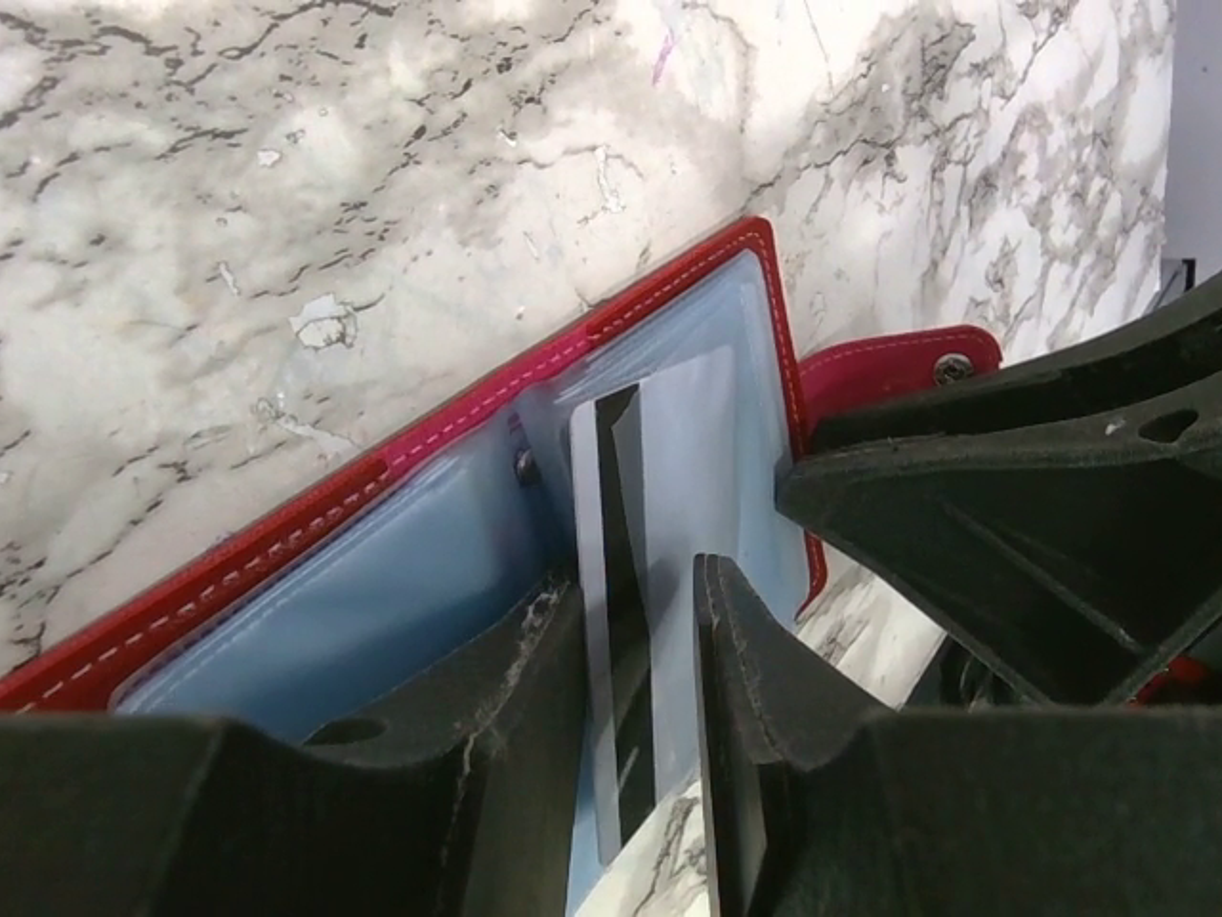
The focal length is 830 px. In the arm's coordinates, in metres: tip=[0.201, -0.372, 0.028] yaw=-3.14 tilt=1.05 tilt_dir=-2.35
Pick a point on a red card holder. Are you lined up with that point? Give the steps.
Red card holder: at (856, 373)
Going straight down, the gripper lands at: (647, 573)
Offset right in the picture ≈ 0.078 m
Offset up in the picture ≈ 0.030 m
Picture right, in the arm's axes = (cos(yaw), sin(yaw)) = (cos(-3.14), sin(-3.14)) = (-1.000, -0.002)
Picture up, in the arm's axes = (-sin(yaw), cos(yaw)) = (0.002, -1.000)
Move = offset right × picture right + offset up × picture up = 0.078 × (-1.000, -0.002) + 0.030 × (0.002, -1.000) = (-0.078, -0.030) m
Target = tip + move = (0.201, -0.372) + (-0.078, -0.030) = (0.123, -0.402) m
Distance to move = √((-0.078)² + (-0.030)²) = 0.084 m
Lined up (within 0.02 m)? 0.084 ≥ 0.02, so no
